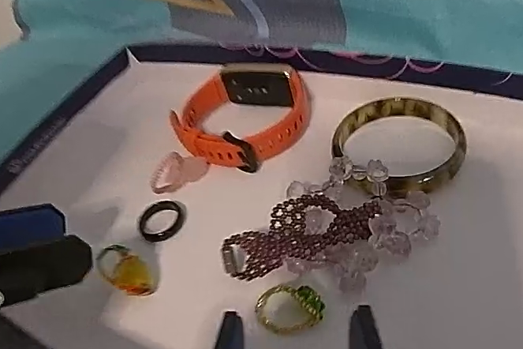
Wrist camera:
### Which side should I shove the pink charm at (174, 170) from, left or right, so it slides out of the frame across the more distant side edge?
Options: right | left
left

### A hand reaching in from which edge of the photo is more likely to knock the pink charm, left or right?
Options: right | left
left

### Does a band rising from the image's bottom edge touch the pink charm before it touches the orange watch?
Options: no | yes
yes

